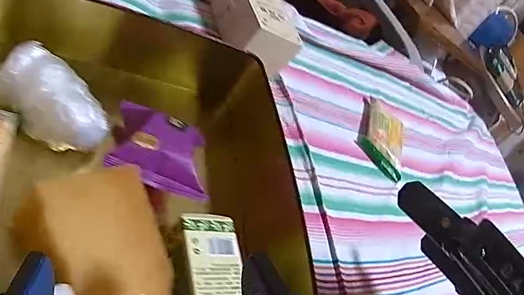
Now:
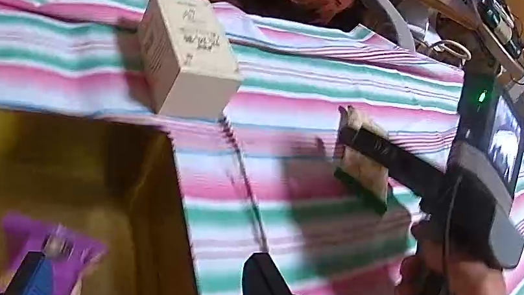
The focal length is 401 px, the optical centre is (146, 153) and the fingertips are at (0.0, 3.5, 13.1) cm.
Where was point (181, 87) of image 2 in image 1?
[259, 40]
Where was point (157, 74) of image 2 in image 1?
[232, 33]
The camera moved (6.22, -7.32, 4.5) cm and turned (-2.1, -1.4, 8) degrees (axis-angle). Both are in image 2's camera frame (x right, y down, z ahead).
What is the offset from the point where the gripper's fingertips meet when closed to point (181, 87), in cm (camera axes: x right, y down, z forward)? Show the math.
Match in image 1: (259, 40)
Lens distortion: too large to triangulate
Depth ≈ 26.9 cm
Right of the camera = (x − centre x) × depth / focal length = (181 − 146) × 26.9 / 401 = 2.3 cm
Down from the camera = (y − centre y) × depth / focal length = (87 − 153) × 26.9 / 401 = -4.4 cm
Offset = (right, down, depth) − fingertips = (2.3, -4.4, 26.9) − (0.0, 3.5, 13.1) = (2.3, -7.9, 13.8) cm
Between the fingers? no
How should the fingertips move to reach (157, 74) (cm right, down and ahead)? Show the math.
Match in image 1: (232, 33)
Lens distortion: too large to triangulate
Depth ≈ 29.1 cm
Right of the camera = (x − centre x) × depth / focal length = (157 − 146) × 29.1 / 401 = 0.8 cm
Down from the camera = (y − centre y) × depth / focal length = (74 − 153) × 29.1 / 401 = -5.7 cm
Offset = (right, down, depth) − fingertips = (0.8, -5.7, 29.1) − (0.0, 3.5, 13.1) = (0.8, -9.2, 16.0) cm
Between the fingers? no
